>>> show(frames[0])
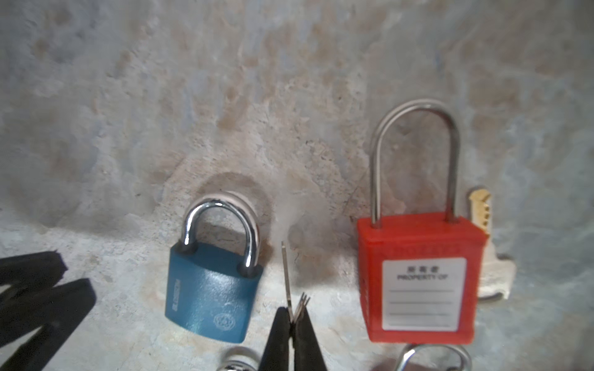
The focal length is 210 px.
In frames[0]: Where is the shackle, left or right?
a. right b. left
a
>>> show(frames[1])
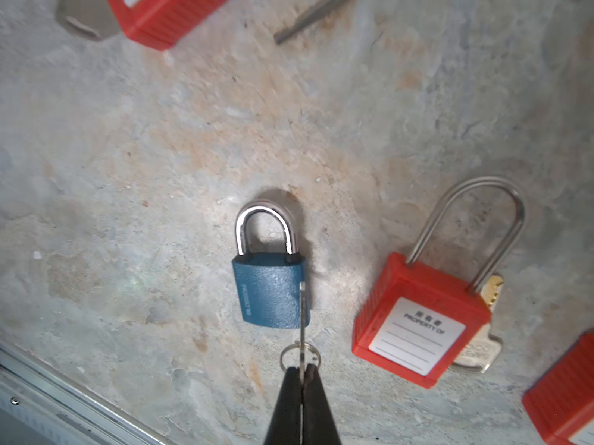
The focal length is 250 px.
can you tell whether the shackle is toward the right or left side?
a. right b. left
a
